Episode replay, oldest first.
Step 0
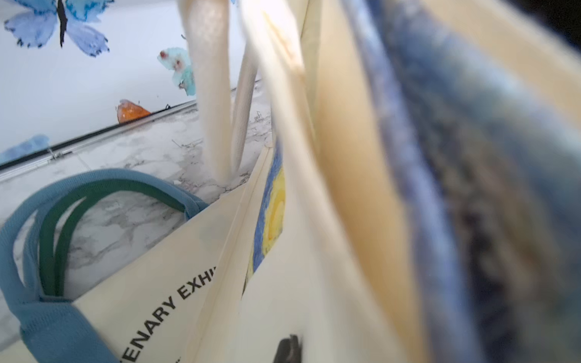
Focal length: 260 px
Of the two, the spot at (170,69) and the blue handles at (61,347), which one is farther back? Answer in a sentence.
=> The spot at (170,69) is more distant.
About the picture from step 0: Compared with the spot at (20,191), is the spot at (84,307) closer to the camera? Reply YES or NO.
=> YES
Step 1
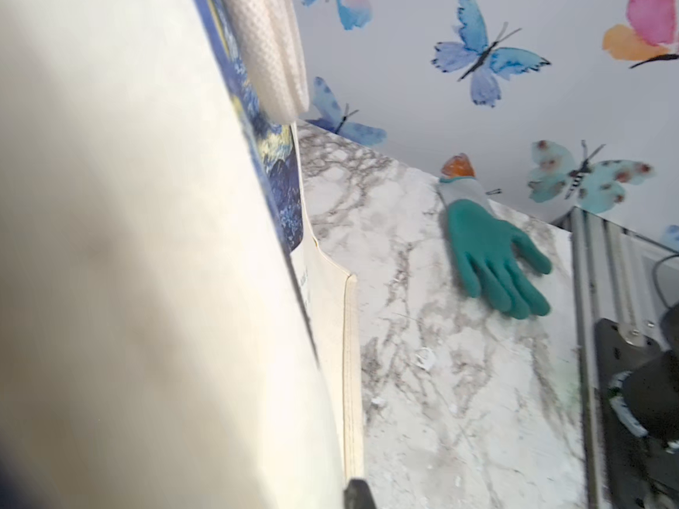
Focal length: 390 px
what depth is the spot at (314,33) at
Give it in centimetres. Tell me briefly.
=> 58.4 centimeters from the camera.
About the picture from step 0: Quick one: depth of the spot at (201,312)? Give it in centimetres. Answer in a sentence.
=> That's 23.6 centimeters.
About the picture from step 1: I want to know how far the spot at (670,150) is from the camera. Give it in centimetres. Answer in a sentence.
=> I'd estimate 54.2 centimeters.
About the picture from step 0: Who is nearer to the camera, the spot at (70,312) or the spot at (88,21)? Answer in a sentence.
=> It's the spot at (70,312).
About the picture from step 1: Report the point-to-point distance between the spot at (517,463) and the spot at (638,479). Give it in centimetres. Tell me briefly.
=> About 10.7 centimeters apart.
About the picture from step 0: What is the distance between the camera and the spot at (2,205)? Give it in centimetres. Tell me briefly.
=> About 33.6 centimeters from the camera.
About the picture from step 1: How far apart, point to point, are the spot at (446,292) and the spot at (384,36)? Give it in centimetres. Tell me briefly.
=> About 34.3 centimeters.
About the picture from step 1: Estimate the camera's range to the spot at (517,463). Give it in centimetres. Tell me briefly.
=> 34.3 centimeters.
